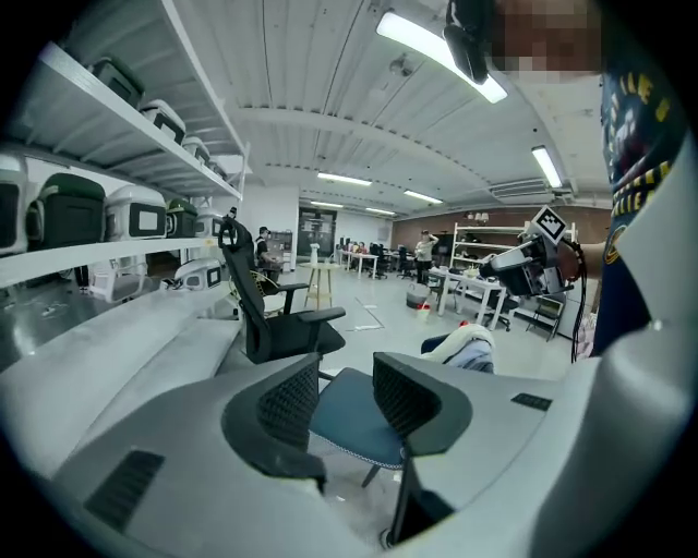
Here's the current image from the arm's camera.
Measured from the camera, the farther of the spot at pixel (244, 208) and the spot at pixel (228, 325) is the spot at pixel (244, 208).
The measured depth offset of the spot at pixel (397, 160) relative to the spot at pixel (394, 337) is one hundred three centimetres.
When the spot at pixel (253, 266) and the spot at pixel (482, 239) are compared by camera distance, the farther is the spot at pixel (482, 239).
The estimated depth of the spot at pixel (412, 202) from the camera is five hundred forty-five centimetres.
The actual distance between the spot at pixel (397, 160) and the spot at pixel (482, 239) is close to three hundred eleven centimetres.
